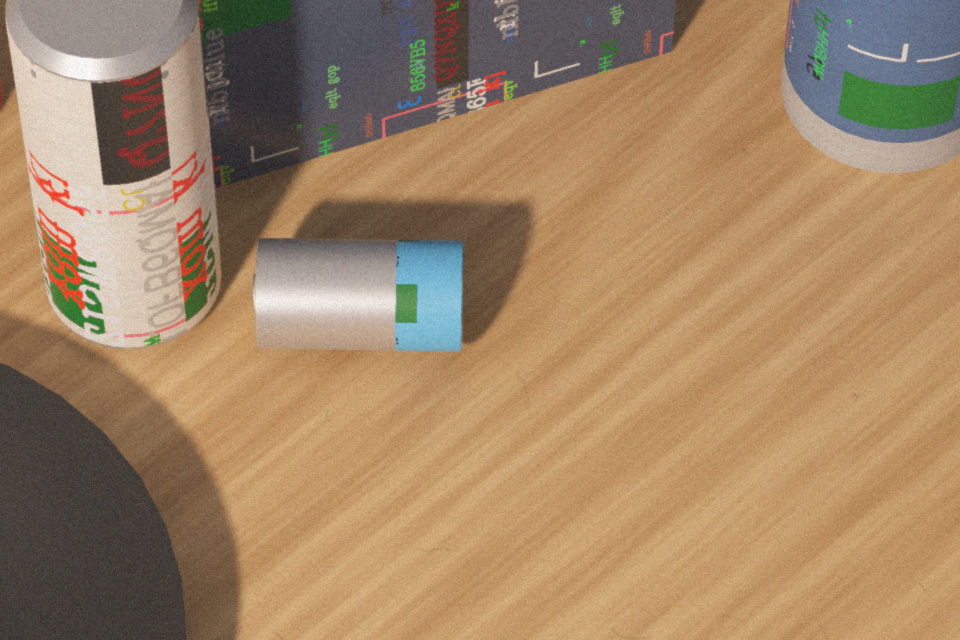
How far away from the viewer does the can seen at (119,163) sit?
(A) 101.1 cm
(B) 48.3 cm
A
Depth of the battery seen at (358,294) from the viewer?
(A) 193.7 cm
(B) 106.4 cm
B
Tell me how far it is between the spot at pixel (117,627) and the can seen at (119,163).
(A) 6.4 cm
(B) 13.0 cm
B
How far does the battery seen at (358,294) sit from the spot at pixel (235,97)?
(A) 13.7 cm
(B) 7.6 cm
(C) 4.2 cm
B
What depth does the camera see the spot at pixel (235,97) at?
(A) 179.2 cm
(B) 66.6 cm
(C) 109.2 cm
C
